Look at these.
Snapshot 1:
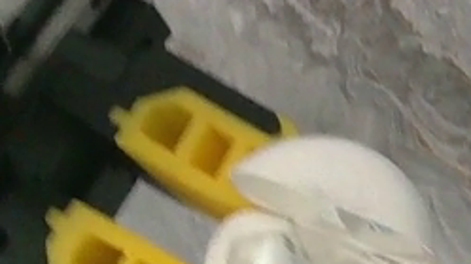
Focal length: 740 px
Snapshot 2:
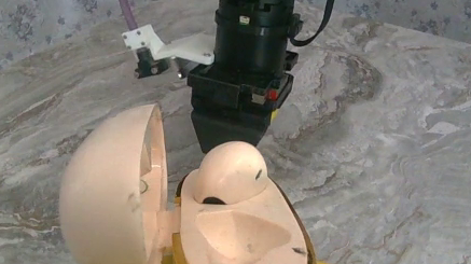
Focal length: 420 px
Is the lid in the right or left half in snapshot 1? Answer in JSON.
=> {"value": "right"}
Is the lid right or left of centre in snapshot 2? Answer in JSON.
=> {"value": "left"}
